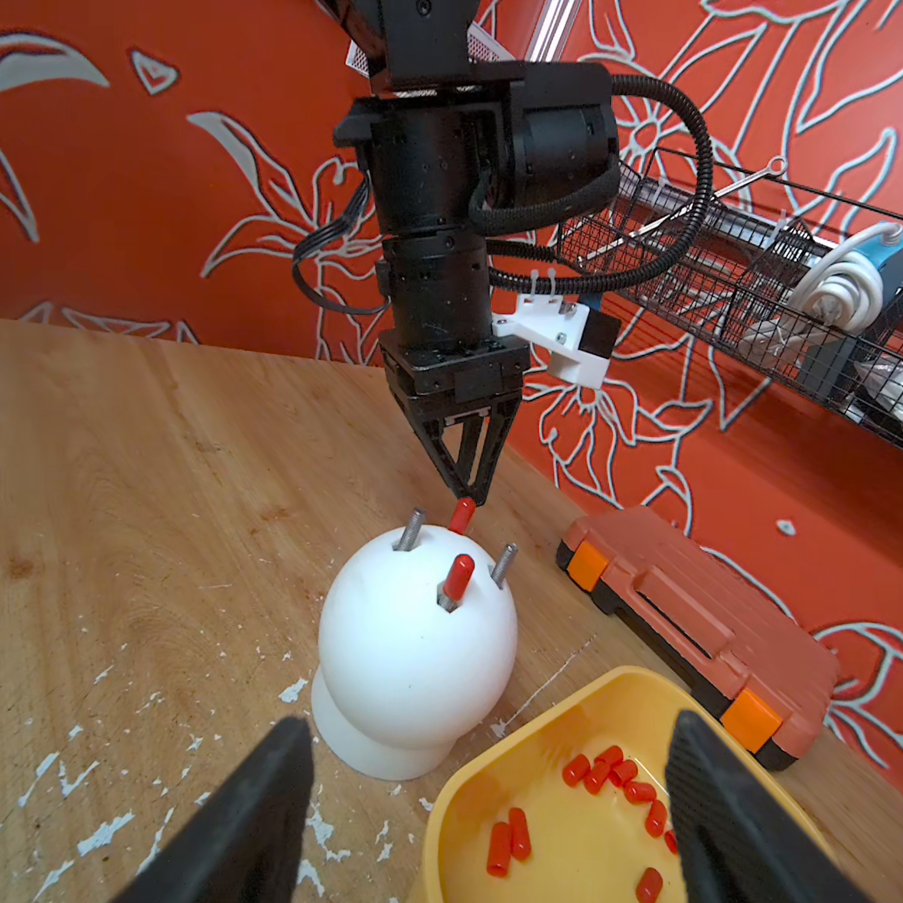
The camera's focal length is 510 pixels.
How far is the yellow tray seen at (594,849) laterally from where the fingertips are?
right 0.063 m

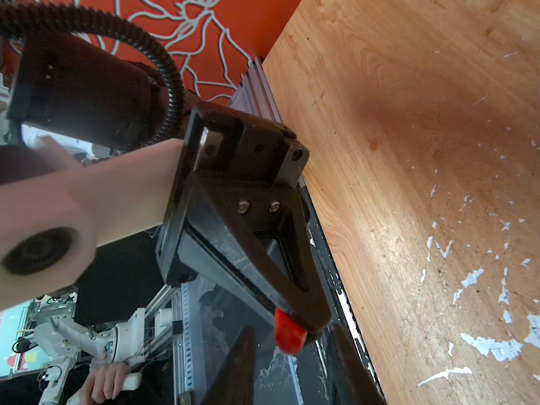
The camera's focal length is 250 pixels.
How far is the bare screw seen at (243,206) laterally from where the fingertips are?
left 0.025 m

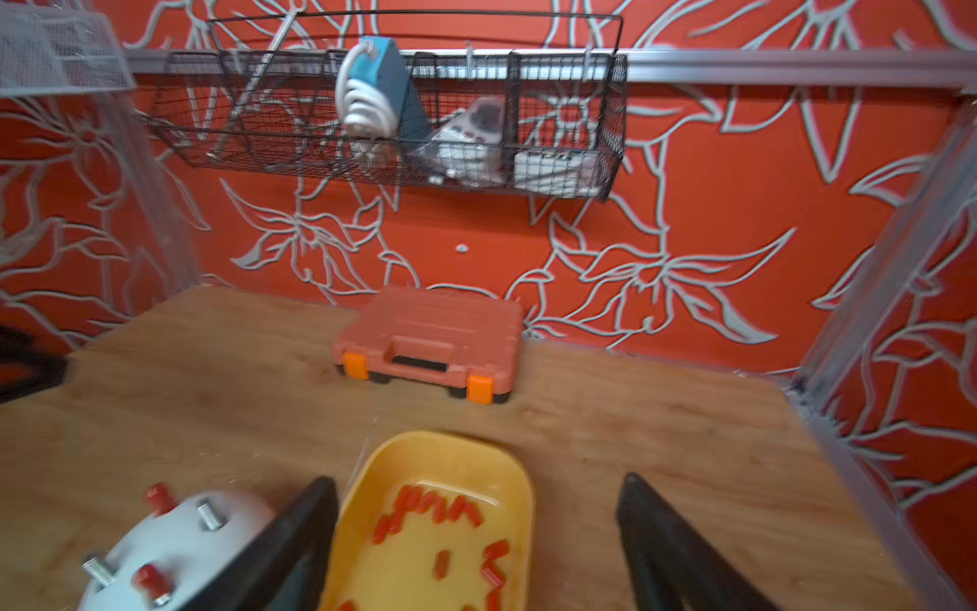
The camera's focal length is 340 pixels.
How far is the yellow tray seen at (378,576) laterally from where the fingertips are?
left 0.093 m

